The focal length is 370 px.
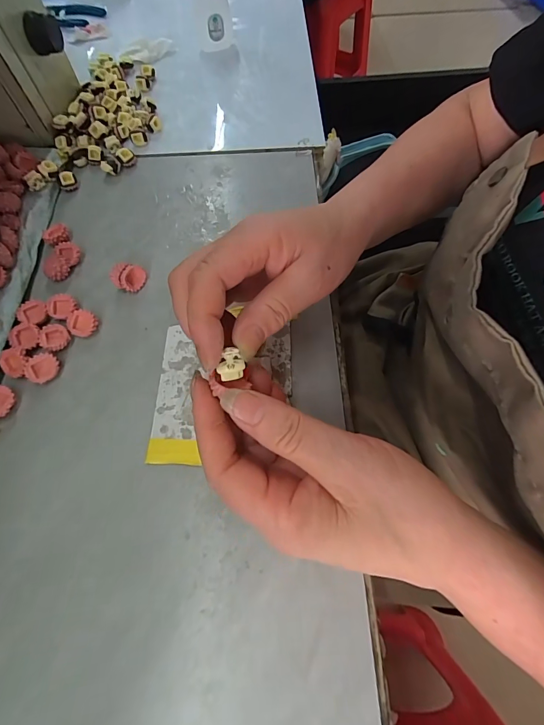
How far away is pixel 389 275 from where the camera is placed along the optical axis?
40.9 centimetres

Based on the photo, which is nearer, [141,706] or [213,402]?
[213,402]

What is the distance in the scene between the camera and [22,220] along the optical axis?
0.938 feet

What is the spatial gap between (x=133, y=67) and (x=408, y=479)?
1.622 ft

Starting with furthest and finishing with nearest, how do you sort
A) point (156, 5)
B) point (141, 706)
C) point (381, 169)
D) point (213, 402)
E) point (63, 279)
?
1. point (156, 5)
2. point (63, 279)
3. point (381, 169)
4. point (141, 706)
5. point (213, 402)

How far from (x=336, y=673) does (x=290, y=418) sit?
0.130 meters

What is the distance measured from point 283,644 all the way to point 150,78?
0.505m

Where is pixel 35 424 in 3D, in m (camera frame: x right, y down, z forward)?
(-0.155, 0.036, 0.247)

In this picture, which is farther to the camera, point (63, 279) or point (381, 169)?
point (63, 279)

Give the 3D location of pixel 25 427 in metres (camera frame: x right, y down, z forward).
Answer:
(-0.162, 0.037, 0.247)

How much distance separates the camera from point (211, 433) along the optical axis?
180mm

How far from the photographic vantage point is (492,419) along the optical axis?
0.275 m

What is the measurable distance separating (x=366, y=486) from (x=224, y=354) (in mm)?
84

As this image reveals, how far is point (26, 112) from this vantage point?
280mm

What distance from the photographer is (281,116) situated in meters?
0.341

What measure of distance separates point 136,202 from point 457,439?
1.077 ft

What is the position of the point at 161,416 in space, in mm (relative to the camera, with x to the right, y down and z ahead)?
(-73, 30, 248)

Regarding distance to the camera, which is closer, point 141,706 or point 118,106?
point 141,706

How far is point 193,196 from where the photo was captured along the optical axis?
1.024 ft

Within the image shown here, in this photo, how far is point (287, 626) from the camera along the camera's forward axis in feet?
0.712

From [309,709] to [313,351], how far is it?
0.590 ft

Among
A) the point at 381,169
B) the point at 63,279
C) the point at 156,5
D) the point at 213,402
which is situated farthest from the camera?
the point at 156,5

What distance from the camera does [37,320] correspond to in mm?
266
